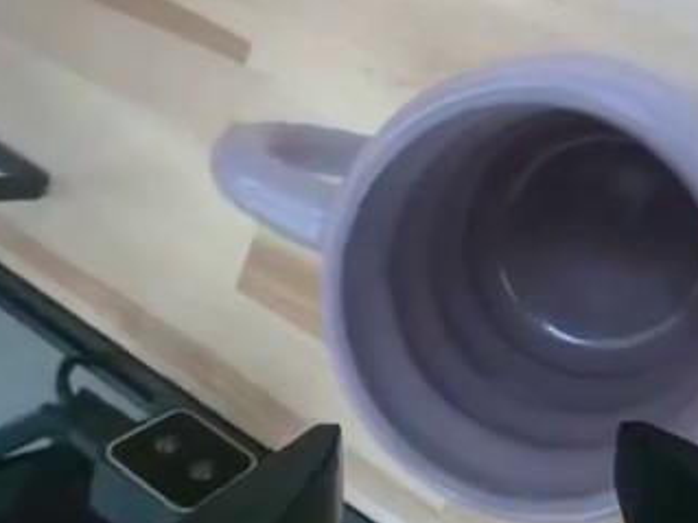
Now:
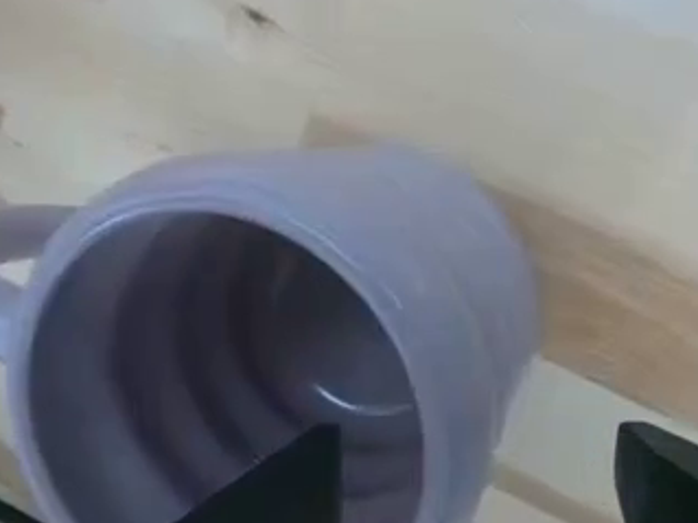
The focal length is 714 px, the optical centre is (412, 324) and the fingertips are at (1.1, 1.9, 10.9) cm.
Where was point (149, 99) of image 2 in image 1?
[391, 35]
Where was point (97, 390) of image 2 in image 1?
[377, 290]
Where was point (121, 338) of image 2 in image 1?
[404, 241]
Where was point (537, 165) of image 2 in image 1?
out of view
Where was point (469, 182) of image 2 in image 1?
out of view
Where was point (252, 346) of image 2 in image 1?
[483, 272]
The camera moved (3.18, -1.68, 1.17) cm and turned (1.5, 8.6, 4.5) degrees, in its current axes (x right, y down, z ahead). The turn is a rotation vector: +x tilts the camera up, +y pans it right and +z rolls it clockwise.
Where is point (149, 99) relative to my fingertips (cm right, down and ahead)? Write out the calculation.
Match in image 1: (391, 35)
Lens distortion: small
Without the rotation = (391, 35) rotated by (-1.5, -8.6, -4.5) degrees = (261, 58)
Disparity in x = 261 - 149 = 112 px
Pixels from centre = 261 - 412 = -151 px
Depth = (focal length * move right - pixels from centre * move ahead) / disparity = (714 * 3.18 - (-151) * 1.17) / 112 = (2270.52 - (-176.67)) / 112 = 2447.19 / 112 = 21.8 cm
Right of the camera = (x - centre x) * depth / focal length = (149 - 412) * 21.8 / 714 = -8.0 cm
Down from the camera = (y - centre y) * depth / focal length = (99 - 324) * 21.8 / 714 = -6.9 cm
From the fingertips = (right, down, depth) - fingertips = (-8.0, -6.9, 21.8) - (1.1, 1.9, 10.9) = (-9.1, -8.8, 10.9) cm
Is that point where the fingertips would close? no
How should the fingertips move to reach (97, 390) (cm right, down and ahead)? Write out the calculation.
Match in image 1: (377, 290)
Lens distortion: small
Without the rotation = (377, 290) rotated by (-1.5, -8.6, -4.5) degrees = (266, 315)
Disparity in x = 266 - 97 = 169 px
Pixels from centre = 266 - 412 = -146 px
Depth = (focal length * move right - pixels from centre * move ahead) / disparity = (714 * 3.18 - (-146) * 1.17) / 169 = (2270.52 - (-170.82)) / 169 = 2441.34 / 169 = 14.4 cm
Right of the camera = (x - centre x) * depth / focal length = (97 - 412) * 14.4 / 714 = -6.4 cm
Down from the camera = (y - centre y) * depth / focal length = (390 - 324) * 14.4 / 714 = 1.3 cm
From the fingertips = (right, down, depth) - fingertips = (-6.4, 1.3, 14.4) - (1.1, 1.9, 10.9) = (-7.5, -0.6, 3.5) cm
Is that point where the fingertips would close? no
